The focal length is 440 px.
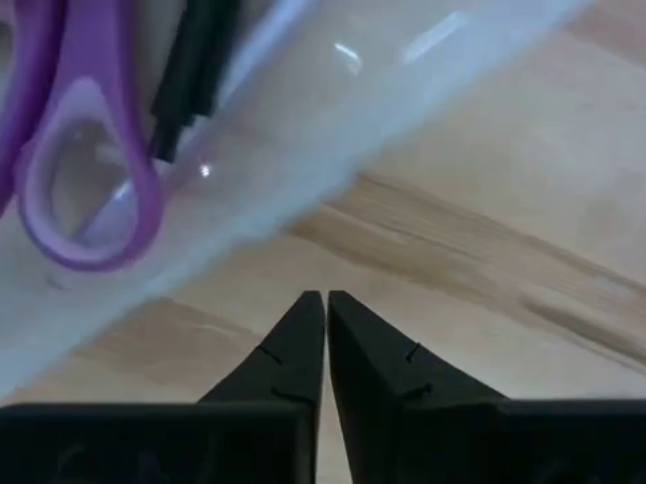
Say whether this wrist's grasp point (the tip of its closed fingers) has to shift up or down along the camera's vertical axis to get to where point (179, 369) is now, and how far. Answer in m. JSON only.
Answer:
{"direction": "down", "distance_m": 0.022}

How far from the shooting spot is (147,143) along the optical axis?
11.0 centimetres

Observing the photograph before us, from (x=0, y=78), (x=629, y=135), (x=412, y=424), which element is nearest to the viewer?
(x=412, y=424)

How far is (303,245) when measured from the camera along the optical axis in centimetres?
12.9

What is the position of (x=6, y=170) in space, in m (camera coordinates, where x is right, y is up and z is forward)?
(-0.080, 0.018, 0.104)

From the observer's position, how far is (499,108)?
0.125 metres

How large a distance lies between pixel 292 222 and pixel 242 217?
0.014 m

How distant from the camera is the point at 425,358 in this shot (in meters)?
0.072

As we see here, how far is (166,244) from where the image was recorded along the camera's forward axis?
0.409 ft

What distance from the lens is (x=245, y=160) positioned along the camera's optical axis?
0.121m

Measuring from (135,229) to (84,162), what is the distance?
27 millimetres

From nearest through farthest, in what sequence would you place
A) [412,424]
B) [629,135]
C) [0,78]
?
[412,424]
[0,78]
[629,135]

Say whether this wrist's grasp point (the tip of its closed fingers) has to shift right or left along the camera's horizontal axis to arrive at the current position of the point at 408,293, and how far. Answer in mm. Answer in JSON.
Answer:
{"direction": "right", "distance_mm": 23}

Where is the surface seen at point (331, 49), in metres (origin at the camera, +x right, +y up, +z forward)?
(0.002, 0.051, 0.116)

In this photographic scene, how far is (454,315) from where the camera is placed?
13.9 centimetres

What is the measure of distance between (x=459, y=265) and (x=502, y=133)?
4.0 centimetres

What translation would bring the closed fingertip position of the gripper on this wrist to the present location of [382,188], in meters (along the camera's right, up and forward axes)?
(0.014, 0.033, 0.017)

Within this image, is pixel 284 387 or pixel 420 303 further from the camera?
pixel 420 303

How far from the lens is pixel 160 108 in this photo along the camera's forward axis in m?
0.109

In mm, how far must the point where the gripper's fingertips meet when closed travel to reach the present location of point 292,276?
26

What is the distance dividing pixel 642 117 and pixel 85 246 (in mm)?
157

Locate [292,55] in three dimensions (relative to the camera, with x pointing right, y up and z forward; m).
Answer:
(-0.008, 0.050, 0.116)

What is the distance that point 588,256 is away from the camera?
0.453 feet

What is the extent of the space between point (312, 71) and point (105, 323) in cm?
9.5

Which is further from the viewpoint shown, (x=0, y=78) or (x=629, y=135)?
(x=629, y=135)

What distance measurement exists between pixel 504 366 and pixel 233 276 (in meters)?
0.091

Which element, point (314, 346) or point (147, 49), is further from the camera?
point (147, 49)
